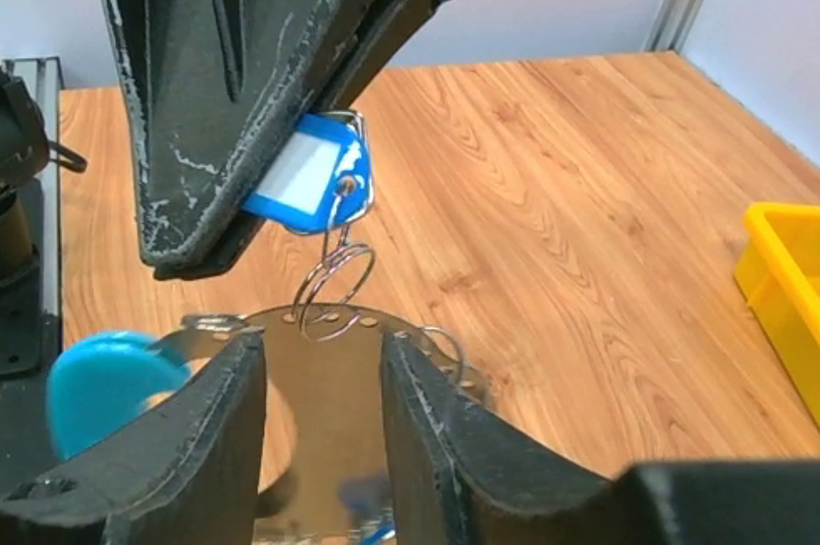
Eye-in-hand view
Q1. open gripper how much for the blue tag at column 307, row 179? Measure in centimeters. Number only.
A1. 2.0

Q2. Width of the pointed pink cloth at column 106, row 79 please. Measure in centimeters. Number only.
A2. no pointed pink cloth in view

